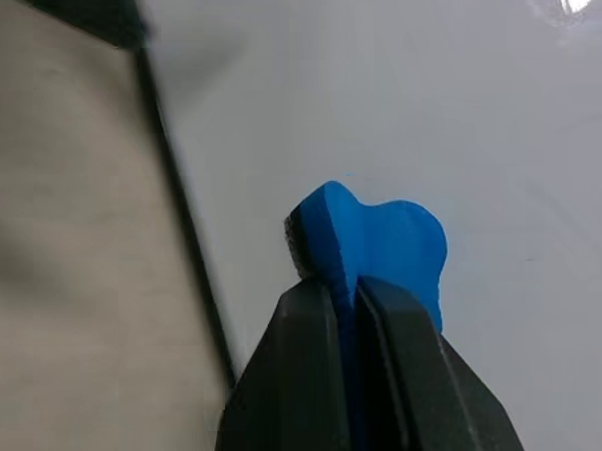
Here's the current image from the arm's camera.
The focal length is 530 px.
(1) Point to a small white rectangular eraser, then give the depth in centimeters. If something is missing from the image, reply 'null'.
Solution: null
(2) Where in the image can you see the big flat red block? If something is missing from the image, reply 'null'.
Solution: null
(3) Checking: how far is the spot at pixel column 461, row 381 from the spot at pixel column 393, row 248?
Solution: 4.8 cm
